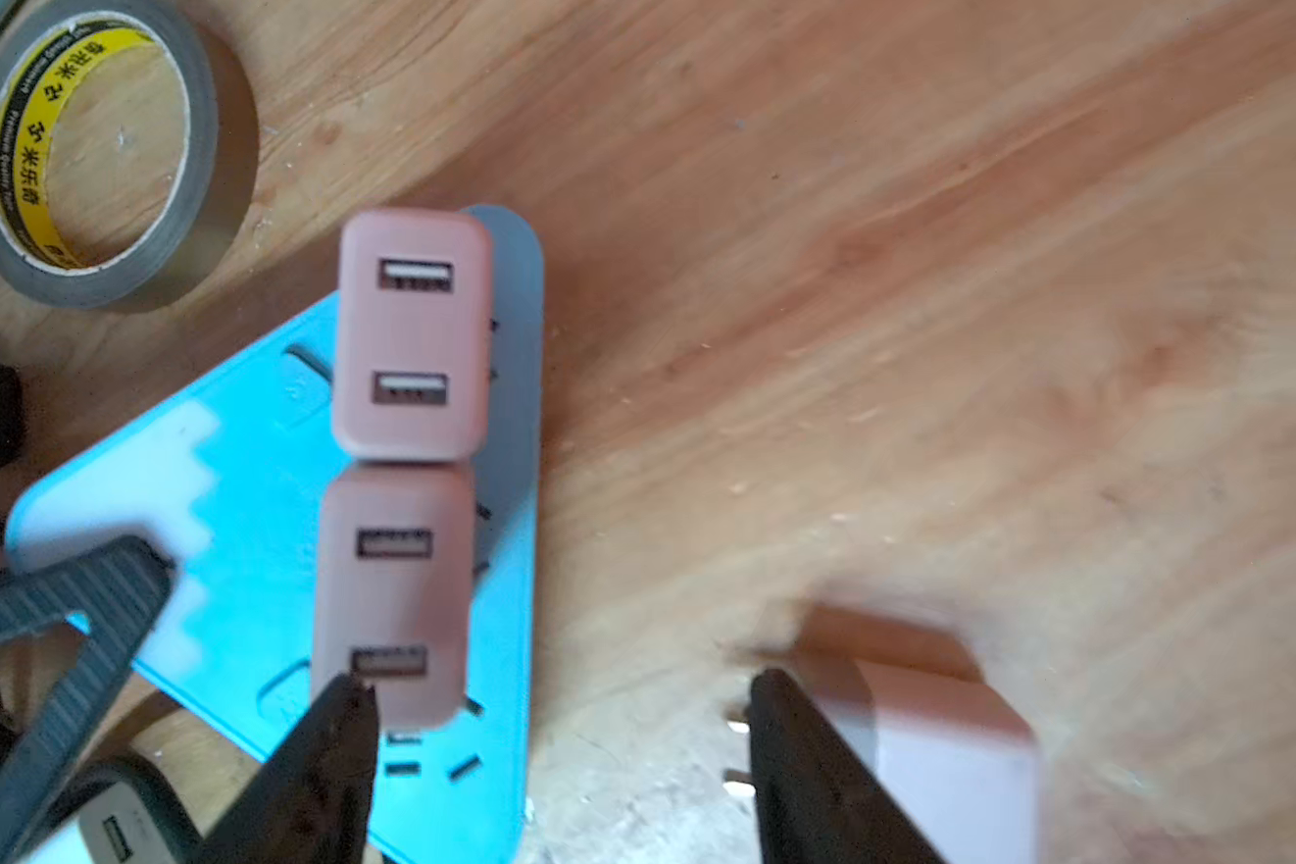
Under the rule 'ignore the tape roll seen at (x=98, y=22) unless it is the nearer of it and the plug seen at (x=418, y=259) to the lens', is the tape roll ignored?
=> yes
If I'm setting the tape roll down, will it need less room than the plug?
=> no
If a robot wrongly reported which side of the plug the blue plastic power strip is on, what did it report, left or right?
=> right
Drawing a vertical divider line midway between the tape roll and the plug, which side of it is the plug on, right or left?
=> right
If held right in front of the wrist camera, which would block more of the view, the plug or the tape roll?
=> the tape roll
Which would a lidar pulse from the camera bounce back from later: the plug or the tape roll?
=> the tape roll
